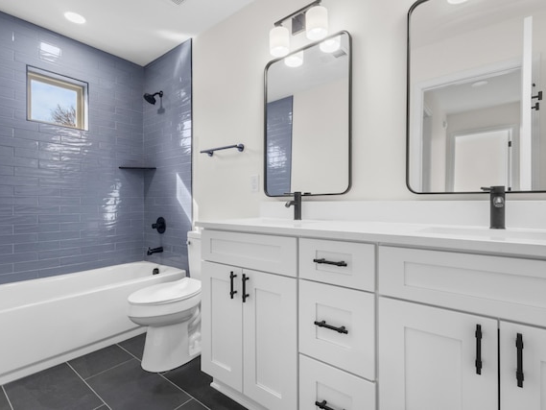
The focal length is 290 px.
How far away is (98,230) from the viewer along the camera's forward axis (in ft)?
8.79

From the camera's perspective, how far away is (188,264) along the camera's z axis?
100 inches

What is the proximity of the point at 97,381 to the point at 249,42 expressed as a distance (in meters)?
2.45

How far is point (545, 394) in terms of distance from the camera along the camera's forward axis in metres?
0.74

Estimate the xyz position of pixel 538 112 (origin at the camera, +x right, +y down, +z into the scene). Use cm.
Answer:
(105, -37, 117)

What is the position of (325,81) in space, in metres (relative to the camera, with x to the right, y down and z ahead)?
(0.31, -0.74, 1.71)

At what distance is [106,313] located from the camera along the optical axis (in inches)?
81.6

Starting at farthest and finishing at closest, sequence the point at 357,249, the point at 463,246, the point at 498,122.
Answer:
the point at 498,122, the point at 357,249, the point at 463,246

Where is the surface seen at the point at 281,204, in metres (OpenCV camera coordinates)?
(0.05, -0.01, 1.87)

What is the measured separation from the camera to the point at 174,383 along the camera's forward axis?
5.45 ft

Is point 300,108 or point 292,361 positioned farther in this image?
point 300,108

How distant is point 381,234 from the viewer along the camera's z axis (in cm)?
96

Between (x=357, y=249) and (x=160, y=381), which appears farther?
(x=160, y=381)

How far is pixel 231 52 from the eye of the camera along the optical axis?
222 cm

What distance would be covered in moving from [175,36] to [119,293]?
7.33 feet

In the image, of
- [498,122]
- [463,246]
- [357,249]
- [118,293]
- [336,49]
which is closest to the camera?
[463,246]

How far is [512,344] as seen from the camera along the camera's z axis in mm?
775

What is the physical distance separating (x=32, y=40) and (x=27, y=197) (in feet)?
4.24

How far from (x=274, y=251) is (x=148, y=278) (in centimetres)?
156

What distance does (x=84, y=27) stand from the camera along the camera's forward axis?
7.70 ft

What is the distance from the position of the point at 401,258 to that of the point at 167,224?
7.70ft

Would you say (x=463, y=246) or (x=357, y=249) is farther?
(x=357, y=249)

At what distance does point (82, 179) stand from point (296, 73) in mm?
2139
